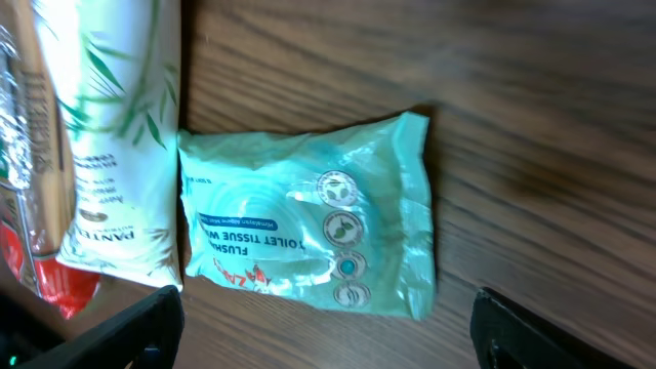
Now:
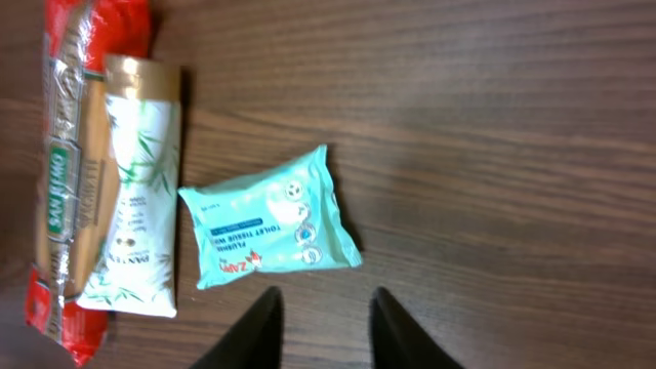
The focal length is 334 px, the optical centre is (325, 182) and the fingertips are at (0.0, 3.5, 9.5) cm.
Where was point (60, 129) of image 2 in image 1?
out of view
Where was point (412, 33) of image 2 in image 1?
out of view
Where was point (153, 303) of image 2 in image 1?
[150, 278]
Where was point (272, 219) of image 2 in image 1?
[293, 229]
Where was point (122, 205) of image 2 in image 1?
[76, 165]
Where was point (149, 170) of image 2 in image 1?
[114, 110]
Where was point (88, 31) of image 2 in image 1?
out of view
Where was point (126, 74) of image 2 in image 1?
out of view
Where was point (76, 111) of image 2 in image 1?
out of view
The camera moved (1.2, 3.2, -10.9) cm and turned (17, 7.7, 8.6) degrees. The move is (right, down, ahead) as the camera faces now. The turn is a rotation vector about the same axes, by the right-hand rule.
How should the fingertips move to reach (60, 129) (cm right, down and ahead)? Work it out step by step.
In image 1: out of view, so can't triangulate
Depth by eye ≈ 23.3 cm
Right of the camera ≈ -18.7 cm
Down from the camera ≈ -3.8 cm
From the fingertips = (right, down, depth) − fingertips = (-18.7, -3.8, 23.3) − (0.0, 3.5, 9.5) = (-18.7, -7.3, 13.8) cm
Between the fingers? no
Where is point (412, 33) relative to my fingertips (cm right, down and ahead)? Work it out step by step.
In image 1: out of view, so can't triangulate
Depth by eye ≈ 20.6 cm
Right of the camera = (x − centre x) × depth ÷ focal length = (412 − 325) × 20.6 ÷ 334 = 5.4 cm
Down from the camera = (y − centre y) × depth ÷ focal length = (33 − 182) × 20.6 ÷ 334 = -9.2 cm
From the fingertips = (right, down, depth) − fingertips = (5.4, -9.2, 20.6) − (0.0, 3.5, 9.5) = (5.4, -12.7, 11.1) cm
Between the fingers? no
